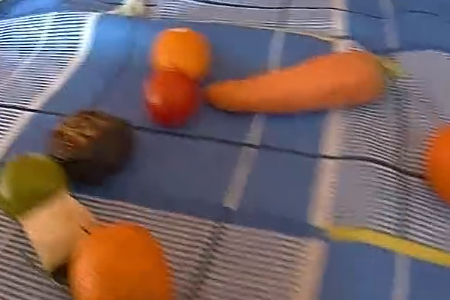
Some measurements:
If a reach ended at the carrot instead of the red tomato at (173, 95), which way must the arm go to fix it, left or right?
Left.
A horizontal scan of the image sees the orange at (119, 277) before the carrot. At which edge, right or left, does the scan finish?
Right.
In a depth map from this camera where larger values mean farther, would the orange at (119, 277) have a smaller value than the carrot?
Yes.
